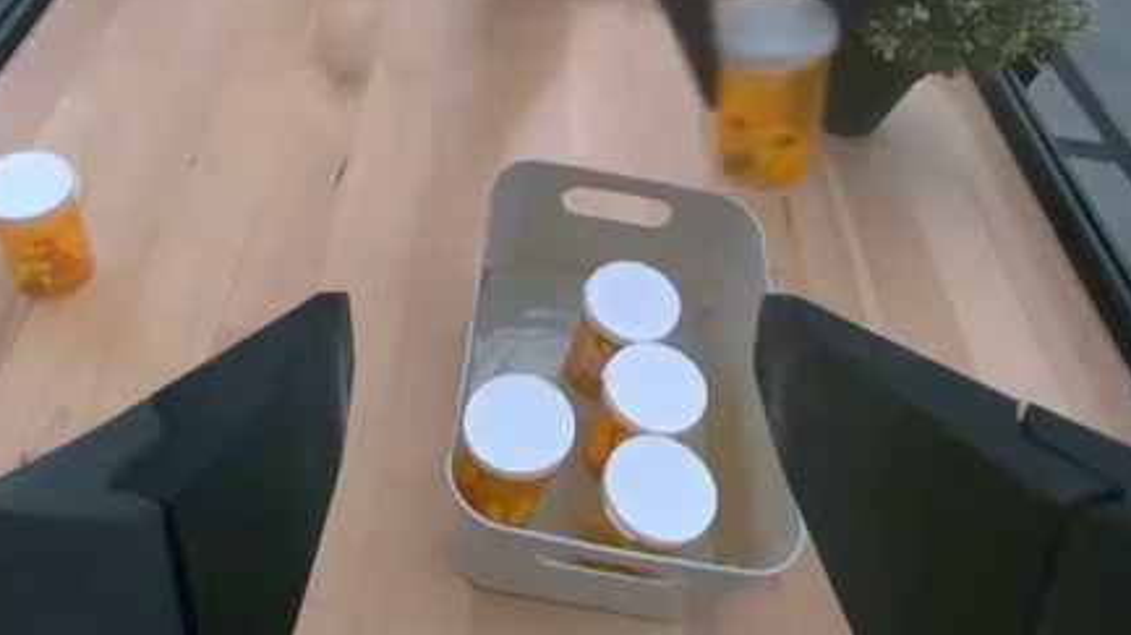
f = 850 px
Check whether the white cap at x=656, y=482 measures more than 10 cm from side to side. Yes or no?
no
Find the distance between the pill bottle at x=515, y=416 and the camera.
Estimated at 34.1 cm.
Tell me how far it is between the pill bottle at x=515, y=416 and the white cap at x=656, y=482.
About 6.0 cm, straight-line.
